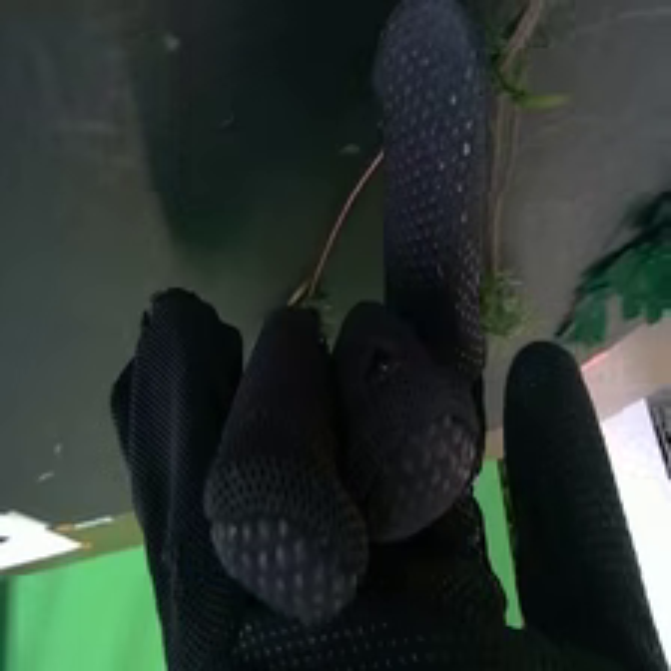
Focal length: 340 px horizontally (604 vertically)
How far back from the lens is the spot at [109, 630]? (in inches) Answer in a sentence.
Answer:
Seen from the camera, the spot at [109, 630] lies at a depth of 40.3 in.
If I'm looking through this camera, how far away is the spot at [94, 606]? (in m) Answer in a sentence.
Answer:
Along the camera's viewing axis, the spot at [94, 606] is 1.034 m out.
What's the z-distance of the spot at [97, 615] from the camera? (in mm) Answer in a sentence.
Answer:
In camera coordinates, the spot at [97, 615] has a depth of 1029 mm.
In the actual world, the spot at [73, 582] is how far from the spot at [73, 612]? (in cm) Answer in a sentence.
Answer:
In the real scene, the spot at [73, 582] and the spot at [73, 612] are separated by 5.0 cm, point to point.
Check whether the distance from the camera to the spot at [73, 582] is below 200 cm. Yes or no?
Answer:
Yes.
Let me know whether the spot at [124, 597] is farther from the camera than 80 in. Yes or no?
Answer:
No.
